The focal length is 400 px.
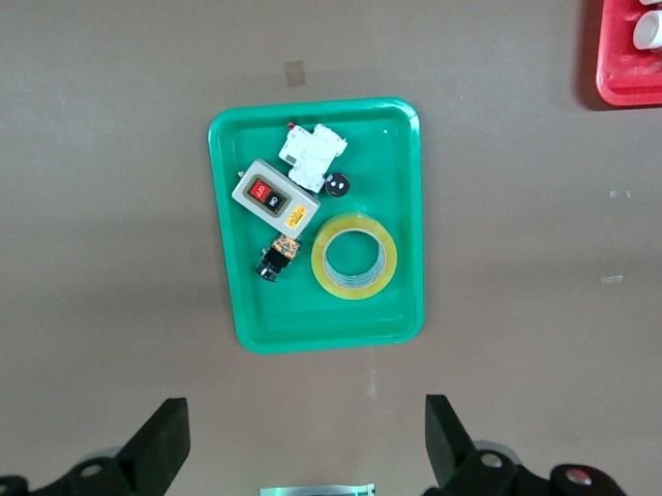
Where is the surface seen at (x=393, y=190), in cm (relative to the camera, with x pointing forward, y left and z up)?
(54.3, -8.0, 8.4)

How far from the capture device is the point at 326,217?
21.61 inches

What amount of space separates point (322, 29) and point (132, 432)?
0.651m

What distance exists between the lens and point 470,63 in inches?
19.92

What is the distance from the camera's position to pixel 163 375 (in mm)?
604

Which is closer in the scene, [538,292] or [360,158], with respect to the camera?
[360,158]

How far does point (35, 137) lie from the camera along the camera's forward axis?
1.675 feet

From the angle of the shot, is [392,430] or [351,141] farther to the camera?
[392,430]

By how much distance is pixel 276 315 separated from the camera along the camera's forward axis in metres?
0.584

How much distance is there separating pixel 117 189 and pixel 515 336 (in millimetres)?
609

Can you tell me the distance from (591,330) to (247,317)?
1.702 ft

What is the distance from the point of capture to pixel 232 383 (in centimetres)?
61.2

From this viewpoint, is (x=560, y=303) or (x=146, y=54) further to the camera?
(x=560, y=303)

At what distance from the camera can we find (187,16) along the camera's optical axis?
0.481 metres

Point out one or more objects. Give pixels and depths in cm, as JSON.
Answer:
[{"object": "green tray", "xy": [310, 319], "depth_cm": 58.8}]

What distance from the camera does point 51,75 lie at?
1.616 feet

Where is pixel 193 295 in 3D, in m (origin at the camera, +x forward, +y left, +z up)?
(0.573, 0.201, -0.061)

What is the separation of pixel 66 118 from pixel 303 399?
510 mm
